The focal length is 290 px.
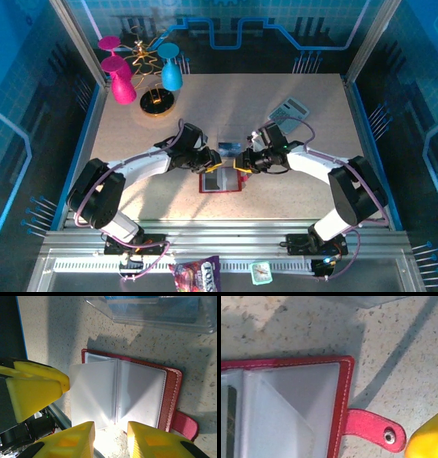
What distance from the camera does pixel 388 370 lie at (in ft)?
0.76

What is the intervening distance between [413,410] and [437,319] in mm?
91

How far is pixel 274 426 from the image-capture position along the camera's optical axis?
154mm

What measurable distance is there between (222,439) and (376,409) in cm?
13.8

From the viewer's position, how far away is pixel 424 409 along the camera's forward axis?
0.30 meters

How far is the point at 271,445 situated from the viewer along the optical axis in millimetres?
156

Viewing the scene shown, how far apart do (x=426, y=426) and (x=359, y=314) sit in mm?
80

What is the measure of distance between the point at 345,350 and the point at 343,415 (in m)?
0.04

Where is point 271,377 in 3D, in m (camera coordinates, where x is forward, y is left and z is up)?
(0.144, 0.029, 0.000)

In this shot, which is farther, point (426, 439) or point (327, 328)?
point (327, 328)

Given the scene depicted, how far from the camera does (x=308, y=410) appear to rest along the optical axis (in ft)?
0.55

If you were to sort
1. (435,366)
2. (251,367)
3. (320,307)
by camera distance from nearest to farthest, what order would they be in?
(251,367)
(320,307)
(435,366)

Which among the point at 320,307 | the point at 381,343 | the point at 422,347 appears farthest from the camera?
the point at 422,347

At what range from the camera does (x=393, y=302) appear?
20.6 centimetres

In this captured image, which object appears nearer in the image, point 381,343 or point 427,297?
point 381,343

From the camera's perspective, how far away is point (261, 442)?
15.1 cm

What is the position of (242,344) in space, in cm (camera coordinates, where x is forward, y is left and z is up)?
(13.5, 4.1, 1.5)

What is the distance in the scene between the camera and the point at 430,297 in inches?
9.44

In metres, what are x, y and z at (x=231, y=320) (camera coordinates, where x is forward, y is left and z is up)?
(0.128, 0.043, 0.025)

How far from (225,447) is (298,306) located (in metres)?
0.08

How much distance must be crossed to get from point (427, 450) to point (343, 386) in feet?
0.21

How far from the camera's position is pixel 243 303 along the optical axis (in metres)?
0.13

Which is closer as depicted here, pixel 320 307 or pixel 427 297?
pixel 320 307
